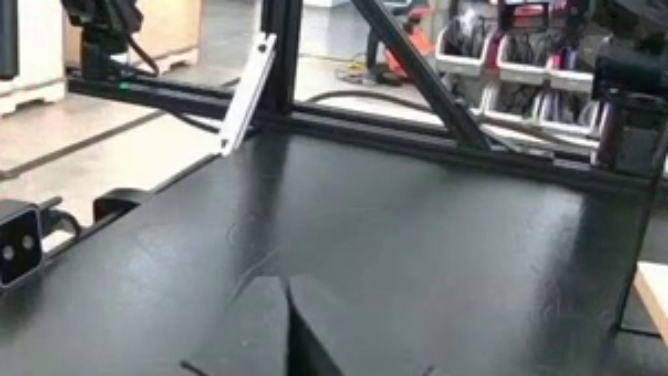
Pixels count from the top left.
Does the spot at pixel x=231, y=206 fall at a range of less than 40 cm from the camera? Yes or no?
No.
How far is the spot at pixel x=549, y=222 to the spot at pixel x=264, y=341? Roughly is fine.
58 cm.
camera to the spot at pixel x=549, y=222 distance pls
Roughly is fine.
64 cm.
